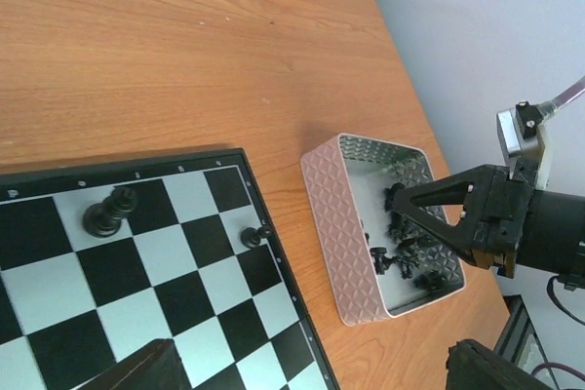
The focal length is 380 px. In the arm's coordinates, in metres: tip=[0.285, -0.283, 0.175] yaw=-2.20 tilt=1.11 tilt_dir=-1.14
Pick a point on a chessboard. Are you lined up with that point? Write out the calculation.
Chessboard: pixel (85, 297)
Spot straight below the gripper: (99, 389)
Gap right in the picture ≈ -0.023 m
Gap up in the picture ≈ 0.042 m
Picture right, in the arm's axes = (cos(yaw), sin(yaw)) = (cos(-2.20), sin(-2.20)) = (-0.589, -0.808)
Picture up, in the arm's axes = (-sin(yaw), cos(yaw)) = (0.808, -0.589)
Move = gap right × picture right + gap up × picture up = -0.023 × (-0.589, -0.808) + 0.042 × (0.808, -0.589) = (0.047, -0.006) m
New position = tip + move = (0.285, -0.283) + (0.047, -0.006) = (0.332, -0.289) m
Length of the move = √(0.047² + (-0.006)²) = 0.047 m
Lined up (within 0.02 m)? 0.047 ≥ 0.02, so no
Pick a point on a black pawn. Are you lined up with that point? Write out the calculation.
Black pawn: pixel (252, 236)
Spot straight below the gripper: (99, 389)
Gap right in the picture ≈ 0.071 m
Gap up in the picture ≈ 0.103 m
Picture right, in the arm's axes = (cos(yaw), sin(yaw)) = (cos(-2.20), sin(-2.20)) = (-0.589, -0.808)
Picture up, in the arm's axes = (-sin(yaw), cos(yaw)) = (0.808, -0.589)
Move = gap right × picture right + gap up × picture up = 0.071 × (-0.589, -0.808) + 0.103 × (0.808, -0.589) = (0.041, -0.118) m
New position = tip + move = (0.285, -0.283) + (0.041, -0.118) = (0.326, -0.401) m
Length of the move = √(0.041² + (-0.118)²) = 0.125 m
Lined up (within 0.02 m)? 0.125 ≥ 0.02, so no
